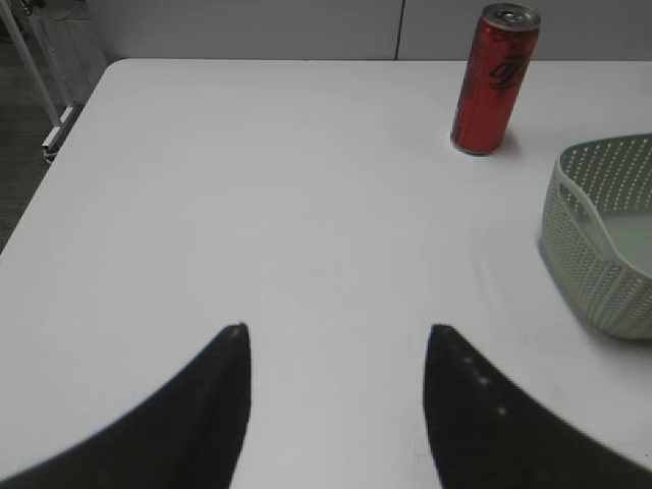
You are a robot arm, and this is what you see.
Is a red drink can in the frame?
Yes

